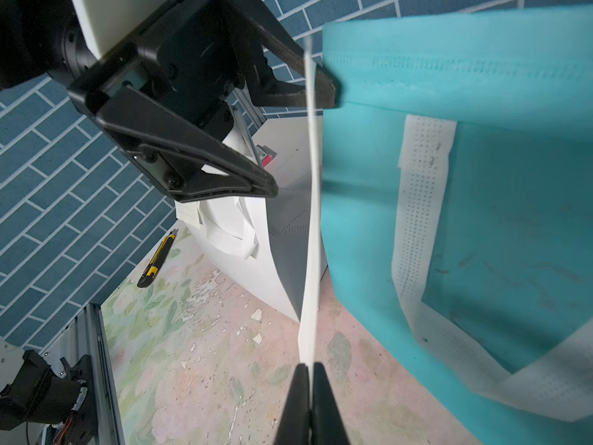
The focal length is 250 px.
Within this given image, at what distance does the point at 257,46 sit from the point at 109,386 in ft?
1.939

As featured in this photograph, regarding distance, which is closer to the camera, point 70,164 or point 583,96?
point 583,96

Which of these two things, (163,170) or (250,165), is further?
(163,170)

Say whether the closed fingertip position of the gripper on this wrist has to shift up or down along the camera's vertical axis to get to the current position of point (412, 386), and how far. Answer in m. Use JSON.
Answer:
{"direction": "down", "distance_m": 0.095}

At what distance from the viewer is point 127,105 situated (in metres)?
0.117

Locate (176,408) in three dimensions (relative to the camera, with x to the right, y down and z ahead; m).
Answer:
(-0.173, 0.252, 0.360)

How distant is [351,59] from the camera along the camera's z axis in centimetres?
12.7

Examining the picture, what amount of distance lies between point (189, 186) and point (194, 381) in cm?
33.9

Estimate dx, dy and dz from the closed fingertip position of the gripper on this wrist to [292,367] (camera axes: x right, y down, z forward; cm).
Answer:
(-0.7, 11.5, 21.3)

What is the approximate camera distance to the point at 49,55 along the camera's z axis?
0.159 meters

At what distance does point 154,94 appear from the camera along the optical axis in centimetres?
13.5

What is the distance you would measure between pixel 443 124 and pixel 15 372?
2.117 ft

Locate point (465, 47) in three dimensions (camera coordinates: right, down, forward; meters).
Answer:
(0.059, -0.056, 0.087)

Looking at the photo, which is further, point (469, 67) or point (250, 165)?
point (250, 165)

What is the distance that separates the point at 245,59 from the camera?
0.160 metres

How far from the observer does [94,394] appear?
0.468 m

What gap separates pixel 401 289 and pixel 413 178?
0.077m

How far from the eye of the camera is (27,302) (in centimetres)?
64.0

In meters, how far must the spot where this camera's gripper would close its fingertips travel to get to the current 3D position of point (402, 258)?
0.094

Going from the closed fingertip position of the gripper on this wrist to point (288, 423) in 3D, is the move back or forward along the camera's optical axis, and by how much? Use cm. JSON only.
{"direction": "back", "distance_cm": 2.8}

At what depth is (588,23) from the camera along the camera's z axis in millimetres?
63

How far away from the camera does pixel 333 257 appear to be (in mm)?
227

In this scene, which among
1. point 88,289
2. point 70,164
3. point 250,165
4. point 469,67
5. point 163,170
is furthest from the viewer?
point 88,289

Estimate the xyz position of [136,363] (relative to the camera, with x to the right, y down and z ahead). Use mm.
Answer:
(-295, 245, 464)

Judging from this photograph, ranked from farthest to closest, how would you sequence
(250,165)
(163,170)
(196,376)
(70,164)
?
(70,164) > (196,376) > (163,170) > (250,165)

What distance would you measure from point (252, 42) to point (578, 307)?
0.635 ft

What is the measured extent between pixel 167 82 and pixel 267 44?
0.058 meters
